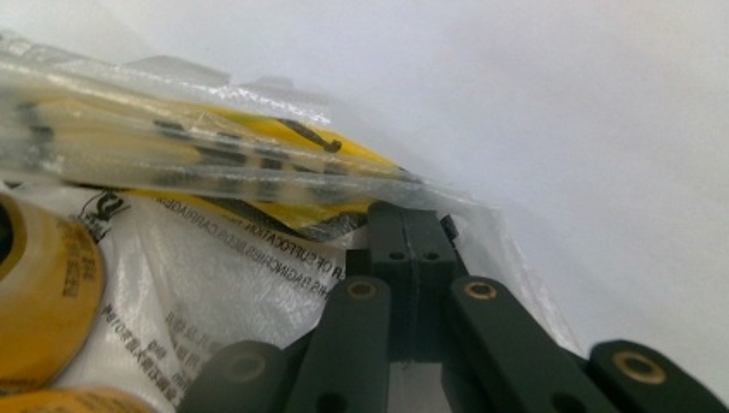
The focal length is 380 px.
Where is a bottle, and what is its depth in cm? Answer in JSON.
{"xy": [42, 293], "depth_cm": 9.5}
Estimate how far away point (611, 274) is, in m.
0.105
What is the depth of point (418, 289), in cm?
7.7
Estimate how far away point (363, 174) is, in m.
0.095
